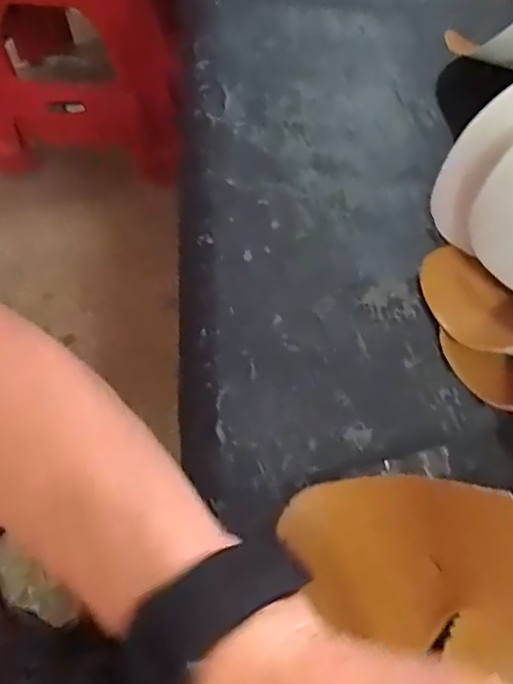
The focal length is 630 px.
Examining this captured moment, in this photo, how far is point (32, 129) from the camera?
1.31 m

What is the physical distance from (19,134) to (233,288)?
1.10 m

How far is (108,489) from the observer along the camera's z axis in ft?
0.74

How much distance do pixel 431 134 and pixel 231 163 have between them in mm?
156

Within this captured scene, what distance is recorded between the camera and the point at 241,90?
47.4cm

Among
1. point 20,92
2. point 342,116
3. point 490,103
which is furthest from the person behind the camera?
point 20,92

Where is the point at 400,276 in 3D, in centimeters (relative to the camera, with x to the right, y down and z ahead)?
(9.6, -4.3, 40.7)

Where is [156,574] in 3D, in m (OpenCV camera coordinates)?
(-0.030, 0.070, 0.212)

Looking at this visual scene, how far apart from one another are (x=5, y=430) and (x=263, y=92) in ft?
1.12

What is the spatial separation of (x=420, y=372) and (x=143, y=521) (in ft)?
0.71

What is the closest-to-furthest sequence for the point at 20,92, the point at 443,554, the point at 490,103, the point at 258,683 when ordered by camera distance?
1. the point at 258,683
2. the point at 443,554
3. the point at 490,103
4. the point at 20,92

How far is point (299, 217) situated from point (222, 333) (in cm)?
10.2

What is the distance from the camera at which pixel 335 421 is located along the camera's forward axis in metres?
0.37

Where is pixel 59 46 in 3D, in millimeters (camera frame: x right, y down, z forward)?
(-515, -777, 1621)

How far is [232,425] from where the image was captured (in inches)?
14.64

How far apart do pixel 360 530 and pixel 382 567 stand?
0.77 inches

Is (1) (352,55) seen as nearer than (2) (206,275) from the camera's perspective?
No

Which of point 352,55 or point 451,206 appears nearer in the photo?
point 451,206

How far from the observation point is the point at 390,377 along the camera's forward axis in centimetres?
38.5

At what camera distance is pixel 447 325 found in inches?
15.36

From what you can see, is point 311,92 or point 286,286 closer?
point 286,286

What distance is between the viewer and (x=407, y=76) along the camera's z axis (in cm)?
48.1

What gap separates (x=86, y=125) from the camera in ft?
4.29
